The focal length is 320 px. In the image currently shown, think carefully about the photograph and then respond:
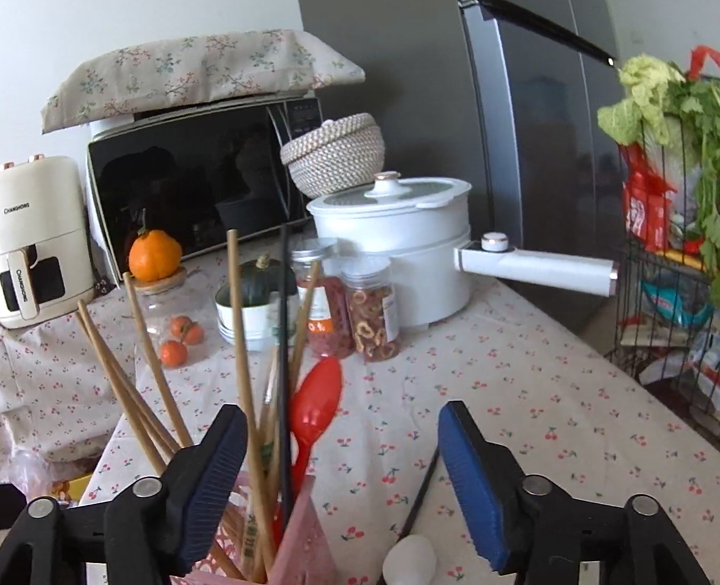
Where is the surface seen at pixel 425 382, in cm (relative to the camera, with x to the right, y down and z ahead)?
(7.3, 10.0, 42.5)

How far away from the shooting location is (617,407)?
1.029 feet

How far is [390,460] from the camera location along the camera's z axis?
1.061ft

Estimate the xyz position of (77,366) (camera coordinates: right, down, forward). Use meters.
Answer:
(-0.510, 0.130, 0.560)

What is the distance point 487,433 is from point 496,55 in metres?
0.609

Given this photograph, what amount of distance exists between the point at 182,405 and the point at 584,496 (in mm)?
440

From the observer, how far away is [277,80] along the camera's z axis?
629 millimetres

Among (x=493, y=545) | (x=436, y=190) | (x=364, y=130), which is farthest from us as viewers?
(x=364, y=130)

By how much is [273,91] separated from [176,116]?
0.186m

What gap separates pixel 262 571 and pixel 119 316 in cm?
59.4

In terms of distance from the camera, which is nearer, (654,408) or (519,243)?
(654,408)

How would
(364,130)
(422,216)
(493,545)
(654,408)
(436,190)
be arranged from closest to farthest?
(493,545) < (654,408) < (422,216) < (436,190) < (364,130)

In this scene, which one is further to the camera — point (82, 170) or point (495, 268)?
point (82, 170)

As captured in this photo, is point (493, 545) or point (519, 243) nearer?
point (493, 545)

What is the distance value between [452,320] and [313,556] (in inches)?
16.16

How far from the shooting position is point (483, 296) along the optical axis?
23.48 inches

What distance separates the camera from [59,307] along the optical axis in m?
0.545

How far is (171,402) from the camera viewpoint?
20.0cm

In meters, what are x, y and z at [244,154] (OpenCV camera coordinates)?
(-0.211, -0.256, 0.664)

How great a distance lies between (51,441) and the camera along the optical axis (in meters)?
0.496

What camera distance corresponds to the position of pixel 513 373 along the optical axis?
409 millimetres

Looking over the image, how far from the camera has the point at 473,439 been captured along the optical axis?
0.093 meters

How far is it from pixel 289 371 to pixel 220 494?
0.347ft
